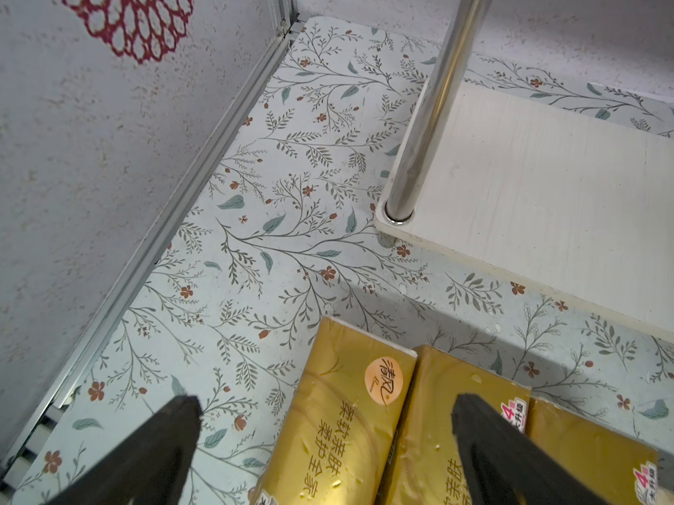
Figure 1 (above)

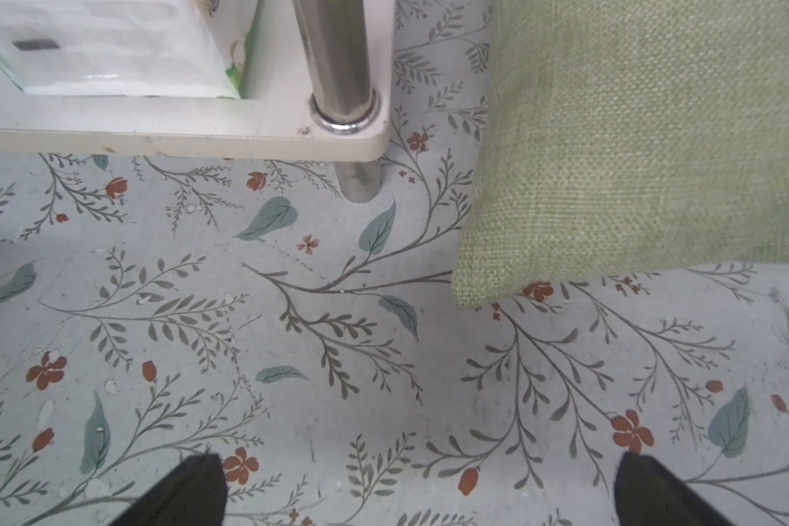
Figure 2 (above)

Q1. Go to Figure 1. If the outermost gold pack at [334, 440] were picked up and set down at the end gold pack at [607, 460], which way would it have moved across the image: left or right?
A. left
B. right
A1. B

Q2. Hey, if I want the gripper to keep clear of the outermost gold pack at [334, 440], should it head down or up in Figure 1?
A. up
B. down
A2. A

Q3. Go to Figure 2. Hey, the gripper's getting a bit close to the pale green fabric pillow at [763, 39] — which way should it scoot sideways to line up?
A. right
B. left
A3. A

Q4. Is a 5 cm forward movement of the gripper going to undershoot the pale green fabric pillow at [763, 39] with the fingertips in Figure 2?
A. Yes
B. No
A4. A

